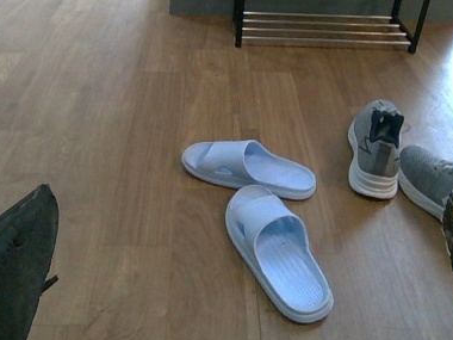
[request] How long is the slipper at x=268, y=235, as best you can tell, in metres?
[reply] Roughly 0.219 m
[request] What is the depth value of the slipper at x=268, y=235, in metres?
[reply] Roughly 0.708 m
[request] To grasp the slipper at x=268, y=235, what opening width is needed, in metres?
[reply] Roughly 0.100 m
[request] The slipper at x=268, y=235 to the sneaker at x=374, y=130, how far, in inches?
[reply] Roughly 10.5 in
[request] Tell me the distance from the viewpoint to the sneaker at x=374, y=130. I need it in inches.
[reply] Roughly 31.9 in
